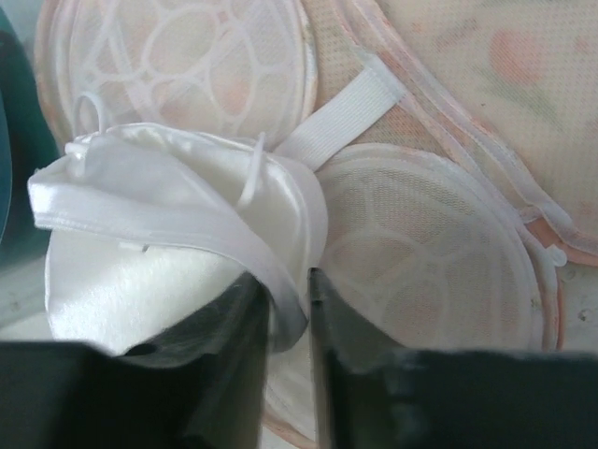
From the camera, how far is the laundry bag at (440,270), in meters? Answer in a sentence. Along the camera's viewing axis, the laundry bag at (440,270) is 0.198 m out.
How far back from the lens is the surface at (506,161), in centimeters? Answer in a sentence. The surface at (506,161) is at a depth of 18.1 cm.
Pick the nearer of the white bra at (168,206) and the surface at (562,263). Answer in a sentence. In the depth comparison of the white bra at (168,206) and the surface at (562,263), the closer one is the white bra at (168,206).
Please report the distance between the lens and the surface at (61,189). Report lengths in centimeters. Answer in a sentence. The distance from the camera to the surface at (61,189) is 16.2 cm.
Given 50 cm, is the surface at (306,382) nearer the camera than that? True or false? True.
